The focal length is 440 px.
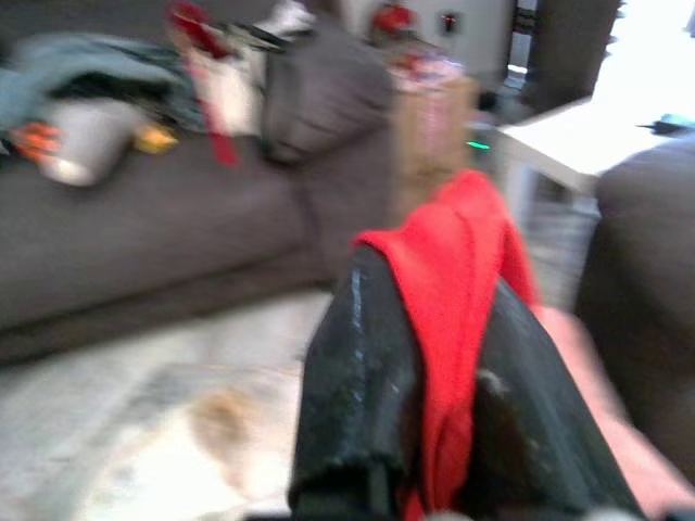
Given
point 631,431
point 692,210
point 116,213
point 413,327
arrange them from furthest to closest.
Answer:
point 116,213, point 631,431, point 692,210, point 413,327

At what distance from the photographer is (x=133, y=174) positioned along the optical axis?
0.845m

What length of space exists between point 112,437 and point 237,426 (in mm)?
257

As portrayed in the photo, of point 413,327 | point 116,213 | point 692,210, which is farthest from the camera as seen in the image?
point 116,213

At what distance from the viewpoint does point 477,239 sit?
6.9cm

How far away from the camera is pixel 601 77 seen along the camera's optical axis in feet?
3.374

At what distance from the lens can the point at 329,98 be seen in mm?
784

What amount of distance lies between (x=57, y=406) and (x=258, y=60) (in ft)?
2.790

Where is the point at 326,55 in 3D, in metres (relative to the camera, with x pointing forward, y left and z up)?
(0.849, 0.041, 0.385)

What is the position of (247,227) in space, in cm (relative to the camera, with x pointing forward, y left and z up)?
(86.0, 19.7, 5.4)

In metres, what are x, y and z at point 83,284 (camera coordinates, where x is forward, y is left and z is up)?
(0.858, 0.518, -0.059)

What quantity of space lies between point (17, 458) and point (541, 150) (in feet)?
4.033

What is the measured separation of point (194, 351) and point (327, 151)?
562 mm

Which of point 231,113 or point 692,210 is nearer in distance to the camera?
point 692,210

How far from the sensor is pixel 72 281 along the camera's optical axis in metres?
0.848

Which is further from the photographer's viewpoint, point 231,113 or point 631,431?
point 231,113

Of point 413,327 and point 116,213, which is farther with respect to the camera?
point 116,213

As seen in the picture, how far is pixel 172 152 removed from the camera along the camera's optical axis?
0.875m

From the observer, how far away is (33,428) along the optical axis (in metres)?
0.924

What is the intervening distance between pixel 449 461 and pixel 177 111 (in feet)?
3.334

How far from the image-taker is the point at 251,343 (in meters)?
1.023

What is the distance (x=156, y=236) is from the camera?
835 millimetres

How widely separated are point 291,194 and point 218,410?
1.545 feet
